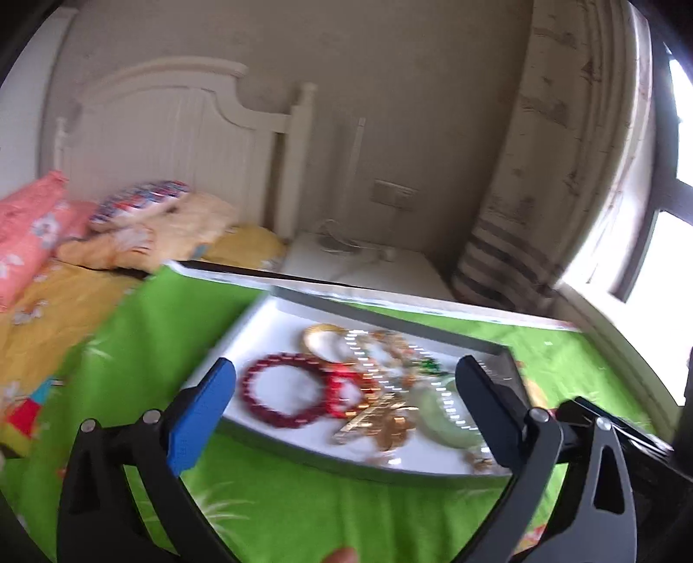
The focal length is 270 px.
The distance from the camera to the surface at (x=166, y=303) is 258 mm.
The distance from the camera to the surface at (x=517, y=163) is 627 mm.
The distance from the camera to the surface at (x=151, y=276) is 283 mm.
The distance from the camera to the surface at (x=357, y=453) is 168 mm.
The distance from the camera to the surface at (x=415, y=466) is 163 mm.
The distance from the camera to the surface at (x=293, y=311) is 296 mm.
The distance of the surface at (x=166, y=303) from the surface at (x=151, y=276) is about 63 mm.
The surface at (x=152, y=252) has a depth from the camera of 545 mm.
